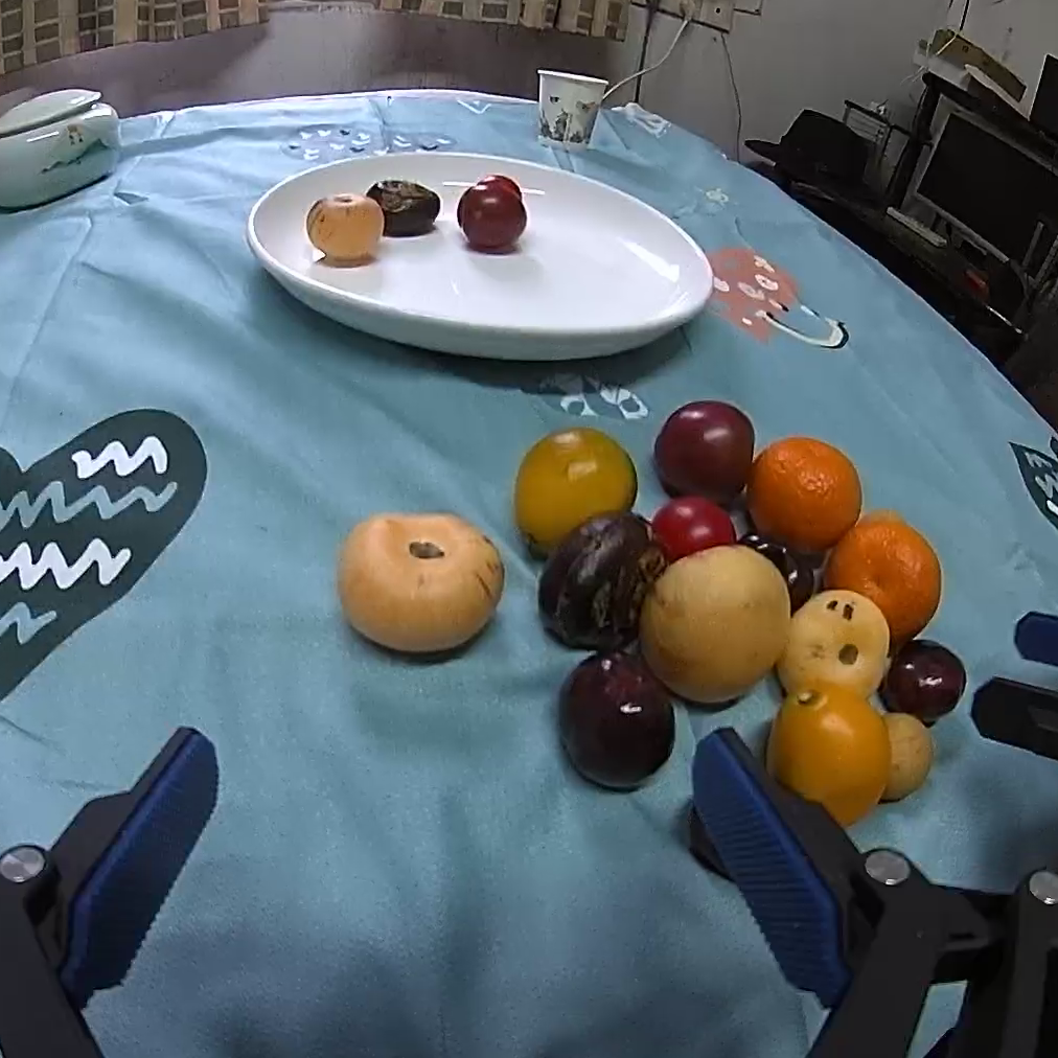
The physical width of the tan round fruit comes out to 0.044 meters.
From the white oval plate near (588, 300) to the pale lidded ceramic jar near (50, 147) it is 0.449 meters.
The distance of the tan round fruit near (418, 580) from the paper cup near (571, 105) is about 0.586 meters.
